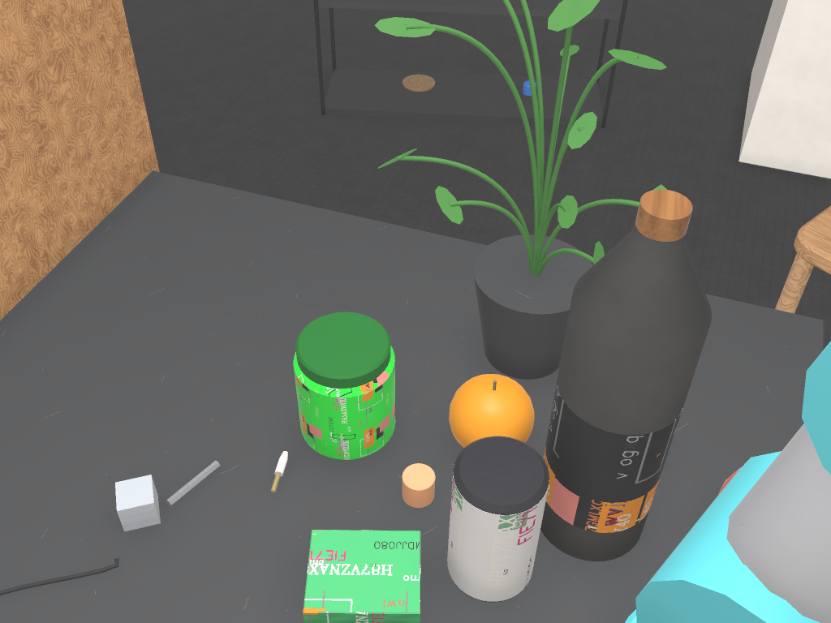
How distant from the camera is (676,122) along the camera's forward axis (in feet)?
7.797

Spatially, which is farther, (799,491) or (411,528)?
(411,528)

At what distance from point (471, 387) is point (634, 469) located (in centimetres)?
17.2

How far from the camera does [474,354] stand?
33.75 inches

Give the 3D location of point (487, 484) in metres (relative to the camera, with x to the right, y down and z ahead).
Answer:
(0.048, 0.117, 0.596)

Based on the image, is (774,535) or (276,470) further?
(276,470)

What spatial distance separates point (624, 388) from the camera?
558 millimetres

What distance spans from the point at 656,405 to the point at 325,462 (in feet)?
1.012

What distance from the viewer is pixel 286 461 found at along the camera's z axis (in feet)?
2.475

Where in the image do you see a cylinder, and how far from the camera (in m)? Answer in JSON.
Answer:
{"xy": [418, 485], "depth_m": 0.711}

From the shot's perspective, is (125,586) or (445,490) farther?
(445,490)

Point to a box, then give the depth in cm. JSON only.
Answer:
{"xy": [363, 577], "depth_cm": 64.7}

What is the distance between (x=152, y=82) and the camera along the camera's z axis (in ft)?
8.211

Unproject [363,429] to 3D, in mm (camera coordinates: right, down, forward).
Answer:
(-43, 98, 732)

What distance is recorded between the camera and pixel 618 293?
533 mm

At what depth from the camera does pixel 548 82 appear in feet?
8.180

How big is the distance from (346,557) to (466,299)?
33.9 cm

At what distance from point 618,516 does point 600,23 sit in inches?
96.78

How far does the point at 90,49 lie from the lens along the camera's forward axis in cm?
91.8
